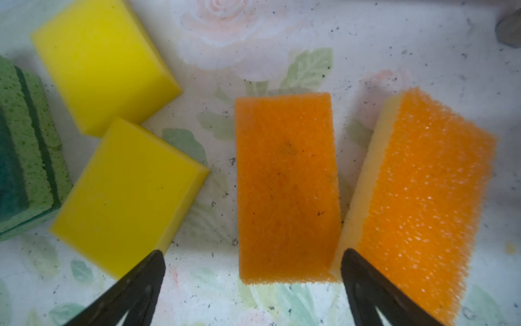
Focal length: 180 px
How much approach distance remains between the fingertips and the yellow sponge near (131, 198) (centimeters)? 3.7 cm
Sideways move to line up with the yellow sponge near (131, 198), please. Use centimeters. 8.0 cm left
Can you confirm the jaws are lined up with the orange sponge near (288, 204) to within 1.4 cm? No
